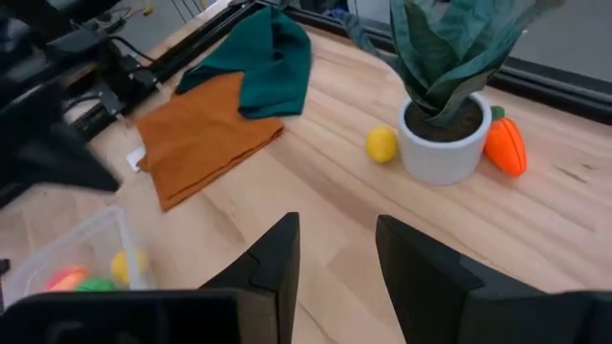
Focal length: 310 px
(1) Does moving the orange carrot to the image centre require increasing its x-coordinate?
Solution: no
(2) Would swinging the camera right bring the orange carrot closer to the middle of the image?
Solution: yes
